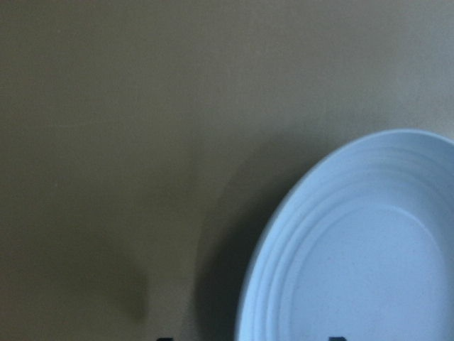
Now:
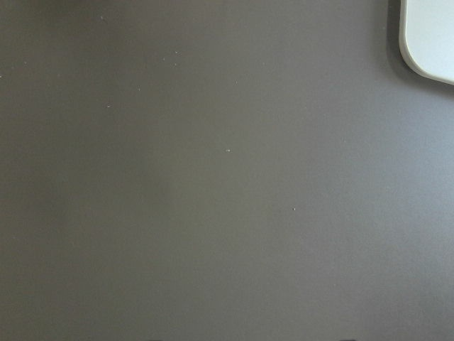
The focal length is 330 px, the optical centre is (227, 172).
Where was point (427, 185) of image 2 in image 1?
out of view
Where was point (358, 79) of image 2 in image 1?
out of view
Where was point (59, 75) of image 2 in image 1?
out of view
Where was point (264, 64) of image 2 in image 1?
out of view
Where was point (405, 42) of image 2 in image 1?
out of view
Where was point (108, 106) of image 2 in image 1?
out of view
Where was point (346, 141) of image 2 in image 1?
out of view
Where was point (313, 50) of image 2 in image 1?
out of view
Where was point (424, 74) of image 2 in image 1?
out of view
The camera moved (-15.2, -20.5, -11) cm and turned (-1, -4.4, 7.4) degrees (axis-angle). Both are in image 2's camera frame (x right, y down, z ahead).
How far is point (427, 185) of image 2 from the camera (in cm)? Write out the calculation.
In image 1: out of view, so can't triangulate
Estimated depth ≈ 31.5 cm
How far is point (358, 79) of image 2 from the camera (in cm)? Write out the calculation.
In image 1: out of view, so can't triangulate
Estimated depth ≈ 30.1 cm
